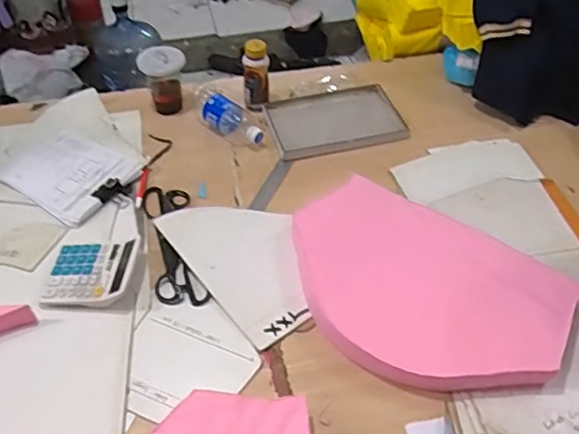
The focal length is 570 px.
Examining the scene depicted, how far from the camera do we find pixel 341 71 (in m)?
1.410

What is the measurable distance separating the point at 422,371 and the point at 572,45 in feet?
2.567

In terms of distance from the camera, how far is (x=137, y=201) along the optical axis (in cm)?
100.8

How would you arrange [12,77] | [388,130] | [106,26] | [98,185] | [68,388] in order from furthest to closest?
[106,26]
[12,77]
[388,130]
[98,185]
[68,388]

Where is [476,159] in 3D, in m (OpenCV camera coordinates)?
(0.354, -0.110, 1.091)

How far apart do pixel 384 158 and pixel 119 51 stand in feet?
5.813

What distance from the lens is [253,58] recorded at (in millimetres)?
1140

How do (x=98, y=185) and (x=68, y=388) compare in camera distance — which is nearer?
(x=68, y=388)

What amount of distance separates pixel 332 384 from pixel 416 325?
0.460ft

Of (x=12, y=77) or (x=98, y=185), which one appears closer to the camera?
(x=98, y=185)

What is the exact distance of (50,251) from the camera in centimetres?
93.0

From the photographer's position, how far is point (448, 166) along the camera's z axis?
1076 mm

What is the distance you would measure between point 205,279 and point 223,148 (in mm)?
341

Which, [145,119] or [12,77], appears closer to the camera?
[145,119]

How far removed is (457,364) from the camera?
746 mm

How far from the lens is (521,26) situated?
1113 millimetres

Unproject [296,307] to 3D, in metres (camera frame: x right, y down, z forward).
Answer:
(0.011, 0.135, 0.854)

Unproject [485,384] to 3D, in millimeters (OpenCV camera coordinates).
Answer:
(253, 217, 741)

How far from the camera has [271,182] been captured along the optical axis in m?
1.057

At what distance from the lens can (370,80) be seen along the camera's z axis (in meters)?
1.356

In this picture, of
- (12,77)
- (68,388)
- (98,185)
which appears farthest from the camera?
(12,77)

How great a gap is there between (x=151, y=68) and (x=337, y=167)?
0.417 meters

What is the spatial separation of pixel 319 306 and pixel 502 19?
0.718m
